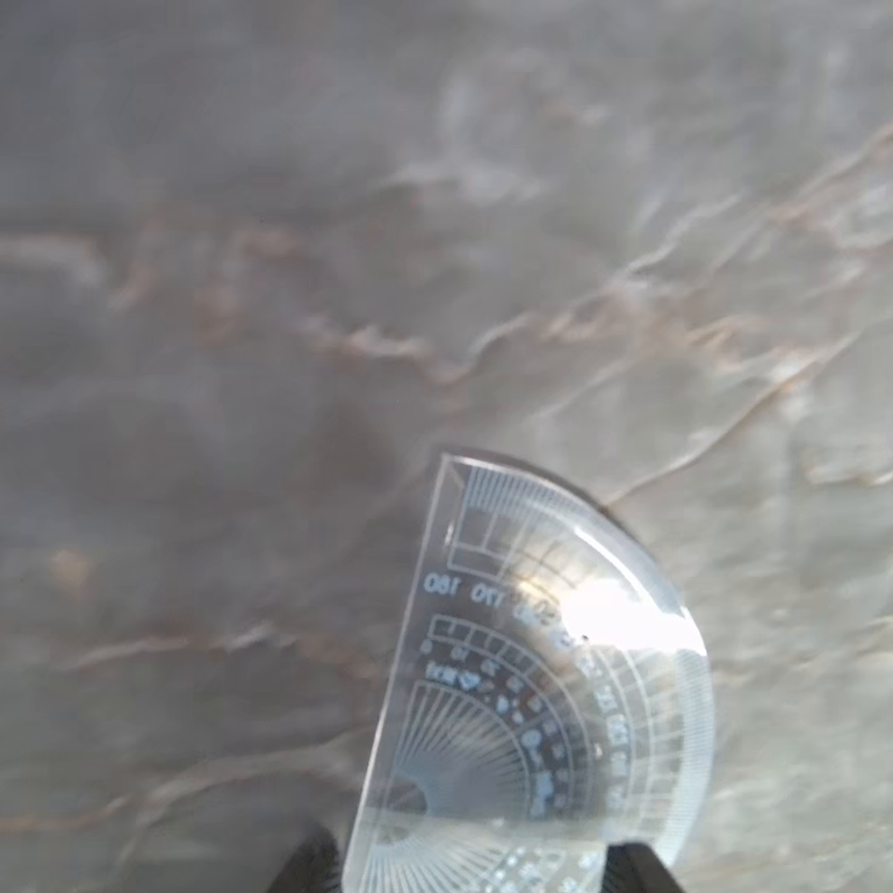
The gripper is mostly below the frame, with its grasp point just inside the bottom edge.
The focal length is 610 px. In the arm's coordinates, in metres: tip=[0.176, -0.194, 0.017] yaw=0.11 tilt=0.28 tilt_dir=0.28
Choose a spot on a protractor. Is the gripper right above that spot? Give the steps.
Protractor: at (525, 729)
Where the gripper would land: (449, 842)
Gap right in the image ≈ 0.012 m
Gap up in the image ≈ 0.020 m
Image right, in the arm's axes = (cos(yaw), sin(yaw)) = (cos(0.11), sin(0.11)) = (0.994, 0.110)
Image up, in the arm's axes = (-sin(yaw), cos(yaw)) = (-0.110, 0.994)
Move = gap right × image right + gap up × image up = 0.012 × (0.994, 0.110) + 0.020 × (-0.110, 0.994) = (0.010, 0.021) m
Target = tip + move = (0.176, -0.194) + (0.010, 0.021) = (0.186, -0.173) m
Length of the move = √(0.010² + 0.021²) = 0.023 m
Lined up (within 0.02 m)? 0.023 ≥ 0.02, so no
